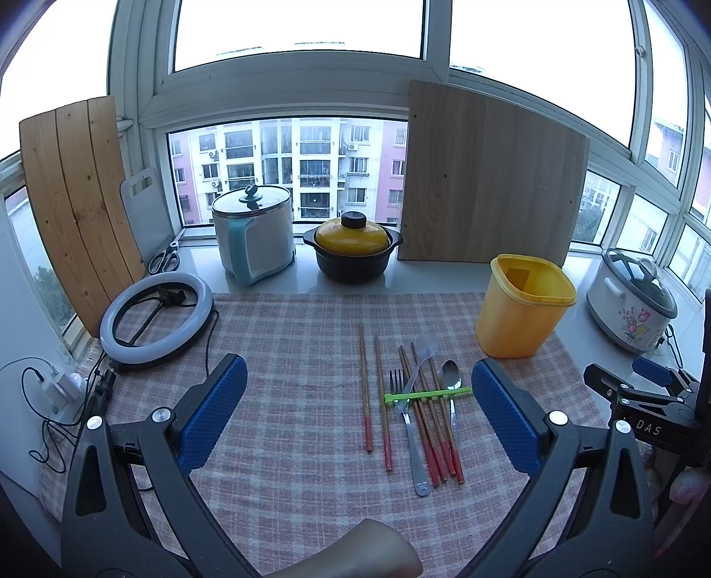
Comparing pixel column 500, row 142 with the checked cloth at column 289, row 356, the object at greater depth is pixel column 500, row 142.
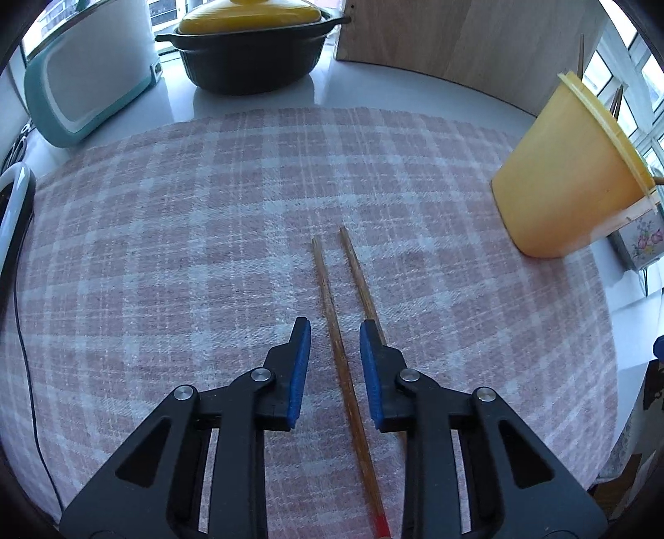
Comparing pixel column 426, row 95 with the black pot at column 253, row 54, the object at greater depth is pixel column 426, row 95.
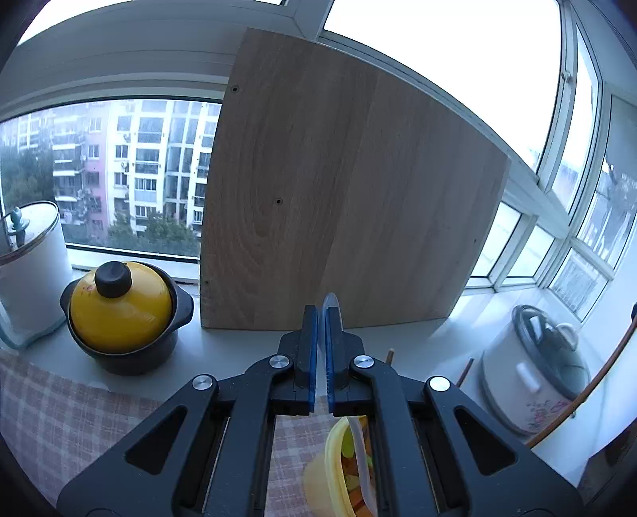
Comparing pixel column 338, row 346 with the big wooden board at column 342, row 199, the object at greater depth is the big wooden board at column 342, row 199.
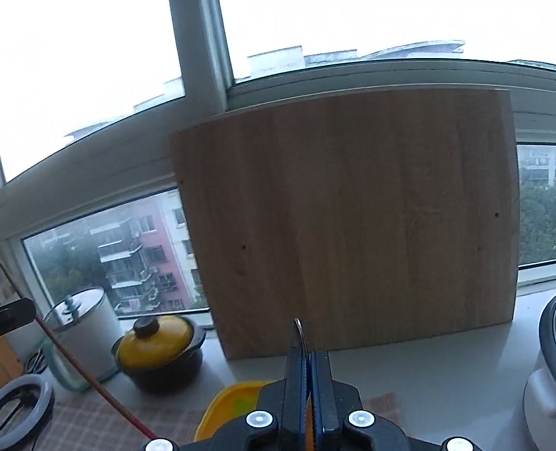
Comparing the yellow holder at column 237, row 404 with the wooden board at column 351, row 223, the object at greater depth is the wooden board.
